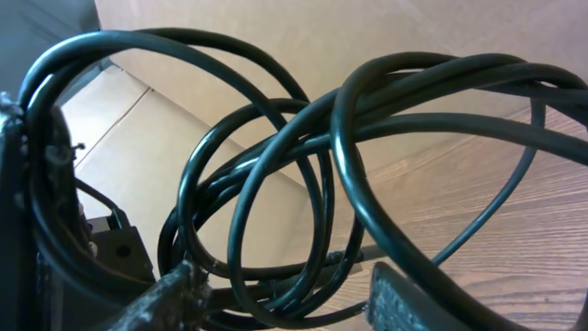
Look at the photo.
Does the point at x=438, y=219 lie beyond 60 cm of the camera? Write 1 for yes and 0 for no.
0
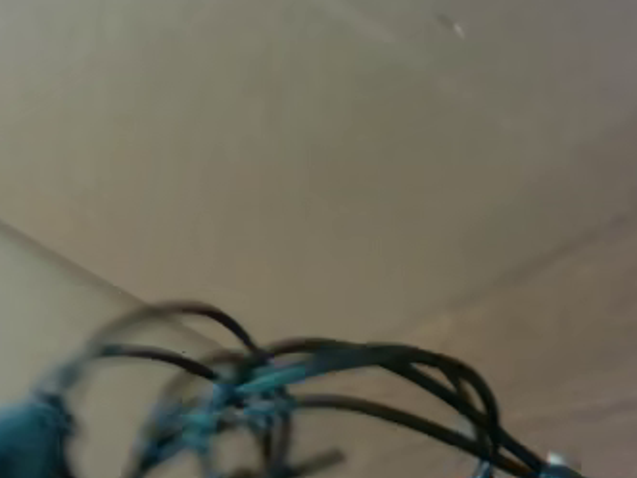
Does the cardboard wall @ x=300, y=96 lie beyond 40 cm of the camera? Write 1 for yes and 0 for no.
1
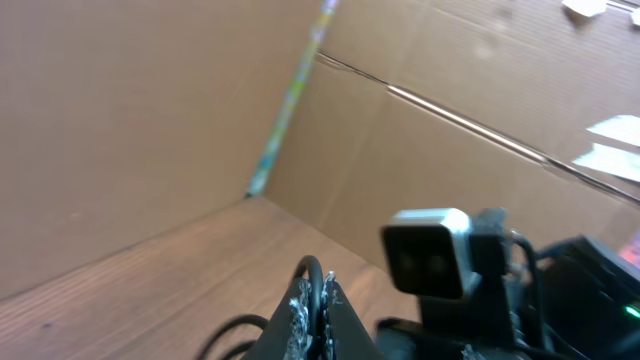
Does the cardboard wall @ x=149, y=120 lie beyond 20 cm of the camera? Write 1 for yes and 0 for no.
1
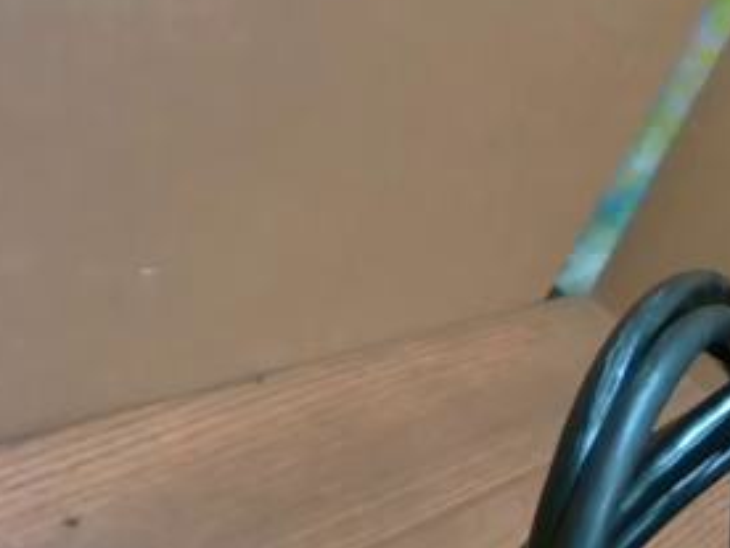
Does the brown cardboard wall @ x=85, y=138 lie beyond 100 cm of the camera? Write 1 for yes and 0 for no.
0
